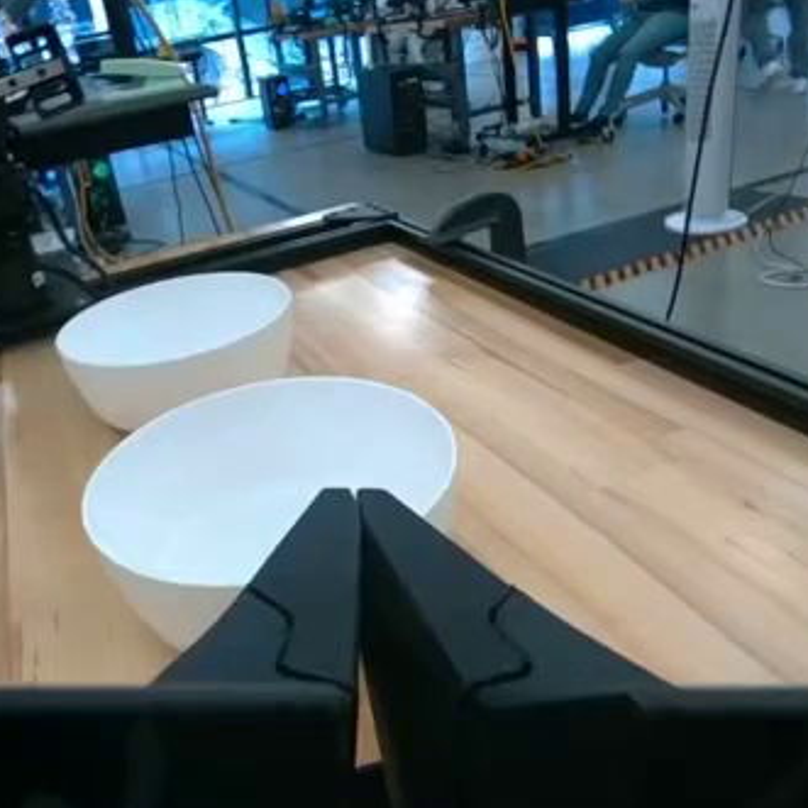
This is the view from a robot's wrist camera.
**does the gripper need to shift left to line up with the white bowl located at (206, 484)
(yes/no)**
Yes

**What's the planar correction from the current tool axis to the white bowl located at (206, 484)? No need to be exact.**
Left: 5 centimetres, down: 13 centimetres

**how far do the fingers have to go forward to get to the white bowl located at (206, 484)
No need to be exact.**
Around 25 centimetres

